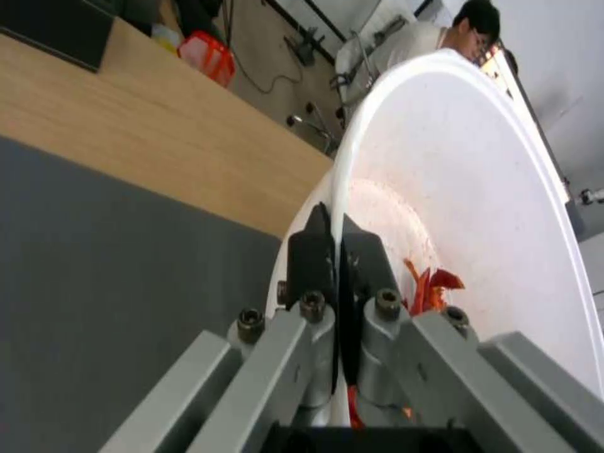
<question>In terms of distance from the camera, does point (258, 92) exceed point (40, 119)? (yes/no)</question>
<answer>Yes</answer>
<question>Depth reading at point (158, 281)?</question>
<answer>About 0.394 m</answer>
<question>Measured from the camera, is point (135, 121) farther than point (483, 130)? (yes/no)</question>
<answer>Yes</answer>
